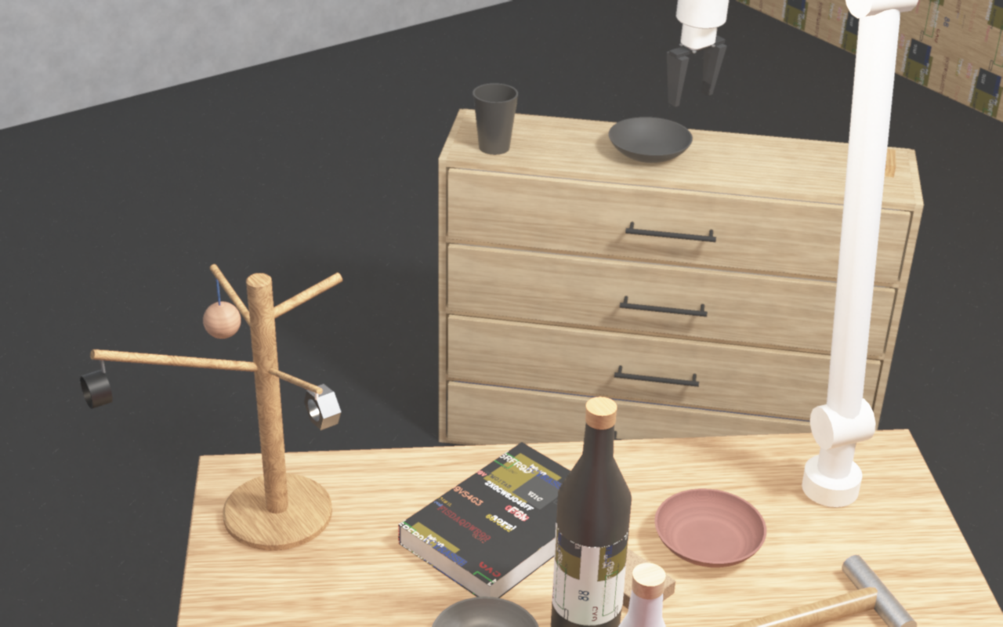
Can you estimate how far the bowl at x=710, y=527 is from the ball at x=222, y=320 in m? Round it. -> about 0.6 metres
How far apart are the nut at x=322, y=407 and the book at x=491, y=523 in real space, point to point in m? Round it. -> about 0.3 metres
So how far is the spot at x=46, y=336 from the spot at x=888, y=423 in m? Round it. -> about 1.9 metres
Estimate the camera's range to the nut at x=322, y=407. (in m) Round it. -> about 1.5 metres
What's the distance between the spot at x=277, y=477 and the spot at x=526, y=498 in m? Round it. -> about 0.3 metres
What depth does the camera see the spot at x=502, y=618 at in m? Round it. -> about 1.6 metres
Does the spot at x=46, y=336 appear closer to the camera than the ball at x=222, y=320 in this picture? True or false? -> false
